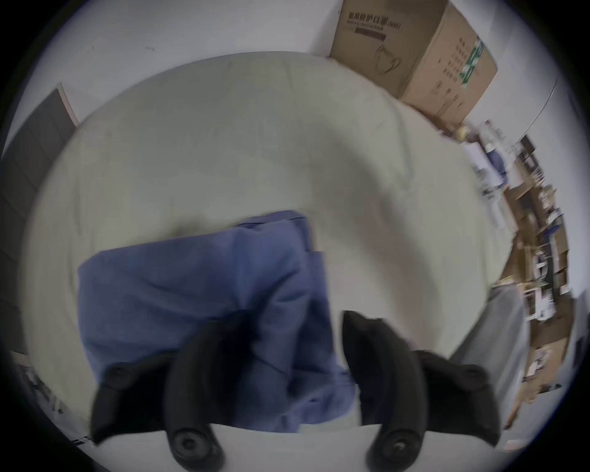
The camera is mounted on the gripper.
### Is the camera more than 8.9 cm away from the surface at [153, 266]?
yes

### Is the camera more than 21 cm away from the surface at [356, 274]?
no

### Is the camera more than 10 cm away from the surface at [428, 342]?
yes

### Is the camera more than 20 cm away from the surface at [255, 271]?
no

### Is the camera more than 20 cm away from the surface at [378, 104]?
yes

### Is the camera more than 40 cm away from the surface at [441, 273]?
no

